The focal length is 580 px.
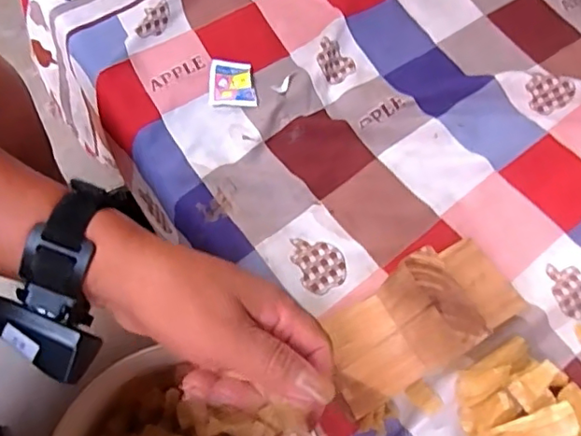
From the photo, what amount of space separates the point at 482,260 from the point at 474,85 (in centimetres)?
18.3

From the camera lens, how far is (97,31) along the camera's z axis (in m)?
0.55

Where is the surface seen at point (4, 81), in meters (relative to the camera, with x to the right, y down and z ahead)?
(-0.201, -0.096, 0.384)

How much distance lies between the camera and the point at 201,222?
0.48m

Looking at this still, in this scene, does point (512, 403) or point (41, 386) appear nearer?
point (512, 403)

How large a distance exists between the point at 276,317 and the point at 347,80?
30.7 cm

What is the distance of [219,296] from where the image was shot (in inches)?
11.97

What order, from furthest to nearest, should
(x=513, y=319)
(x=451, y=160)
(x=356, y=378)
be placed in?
(x=451, y=160) → (x=513, y=319) → (x=356, y=378)

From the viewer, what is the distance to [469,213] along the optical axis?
1.687 ft

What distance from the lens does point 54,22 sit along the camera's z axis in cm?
54.7

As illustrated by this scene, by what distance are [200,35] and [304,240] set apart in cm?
23.9

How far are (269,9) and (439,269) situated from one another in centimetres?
33.9

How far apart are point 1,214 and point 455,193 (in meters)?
0.37

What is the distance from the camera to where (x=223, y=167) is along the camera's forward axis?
1.644 feet

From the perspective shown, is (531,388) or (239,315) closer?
(239,315)

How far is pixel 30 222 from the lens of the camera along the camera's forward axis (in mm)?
308

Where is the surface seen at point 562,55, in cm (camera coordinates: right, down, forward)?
(27.6, -16.8, 60.2)

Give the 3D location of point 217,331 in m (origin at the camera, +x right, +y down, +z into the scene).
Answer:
(-0.039, 0.058, 0.299)

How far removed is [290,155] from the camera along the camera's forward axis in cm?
51.8

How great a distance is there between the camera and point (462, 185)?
52.3cm

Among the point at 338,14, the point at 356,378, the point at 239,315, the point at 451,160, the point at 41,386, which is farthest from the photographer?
the point at 41,386

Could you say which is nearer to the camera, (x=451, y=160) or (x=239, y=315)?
(x=239, y=315)

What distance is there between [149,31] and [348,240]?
279 millimetres
